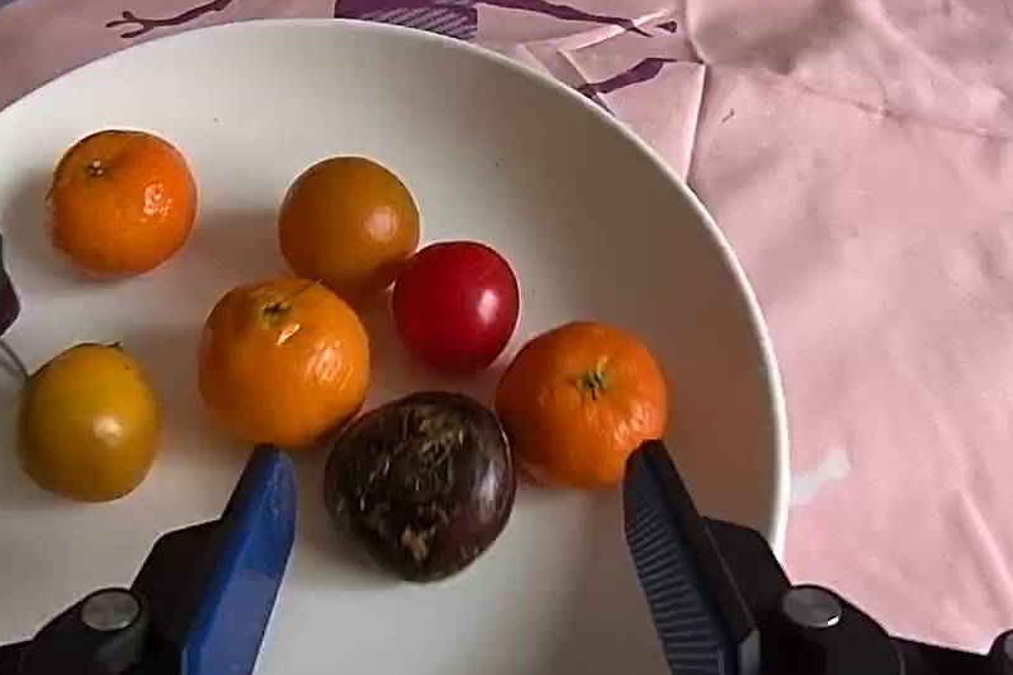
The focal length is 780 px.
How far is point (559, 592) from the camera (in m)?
0.160
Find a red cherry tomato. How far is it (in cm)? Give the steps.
Pixel: (458, 292)
Edge pixels: (456, 241), (456, 373)
Apparent size = 373 - 241 = 132 px
Physical size ≈ 3.1 cm
Distance = focal length · physical size / apparent size = 780 · 3.1 / 132 = 18.3 cm
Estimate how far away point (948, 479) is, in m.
0.175
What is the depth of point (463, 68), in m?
0.228
